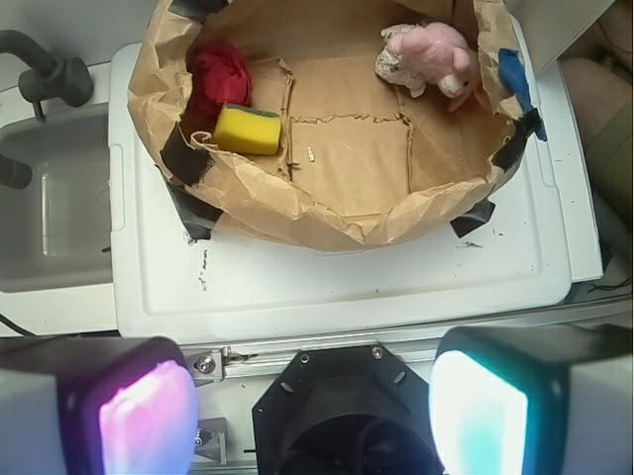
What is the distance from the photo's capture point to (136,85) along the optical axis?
0.20 m

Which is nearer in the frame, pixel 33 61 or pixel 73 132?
pixel 33 61

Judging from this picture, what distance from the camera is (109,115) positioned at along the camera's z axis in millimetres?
315

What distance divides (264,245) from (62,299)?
0.717ft

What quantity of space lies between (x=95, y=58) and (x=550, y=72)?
0.47 m

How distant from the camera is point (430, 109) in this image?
0.947 ft

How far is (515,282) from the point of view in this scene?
11.17 inches

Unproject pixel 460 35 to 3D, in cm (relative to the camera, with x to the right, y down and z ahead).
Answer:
(11.9, -15.6, 23.3)

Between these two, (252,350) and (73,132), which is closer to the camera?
(252,350)

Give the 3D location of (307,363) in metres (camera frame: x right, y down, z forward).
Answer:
(0.005, 0.103, 0.277)

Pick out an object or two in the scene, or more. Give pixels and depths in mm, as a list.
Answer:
- grey sink (55, 218): 389 mm

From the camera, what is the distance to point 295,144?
0.29 meters

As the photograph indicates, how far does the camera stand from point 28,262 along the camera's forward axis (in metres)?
0.36

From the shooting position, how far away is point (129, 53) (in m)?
0.32

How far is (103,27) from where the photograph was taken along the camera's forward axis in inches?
11.53

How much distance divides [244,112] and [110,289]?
0.703 feet

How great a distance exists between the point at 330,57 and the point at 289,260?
19.4 centimetres
